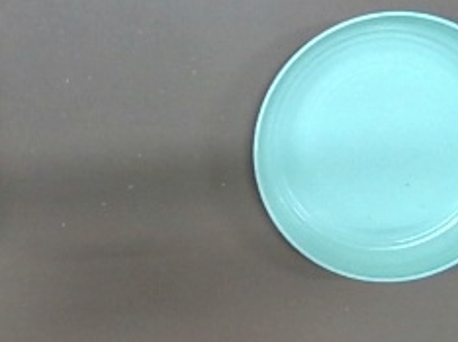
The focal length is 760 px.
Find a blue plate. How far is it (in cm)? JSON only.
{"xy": [394, 128], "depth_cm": 55.9}
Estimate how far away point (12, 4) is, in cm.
55.5
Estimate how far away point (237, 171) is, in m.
0.572
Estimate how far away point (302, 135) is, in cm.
56.0
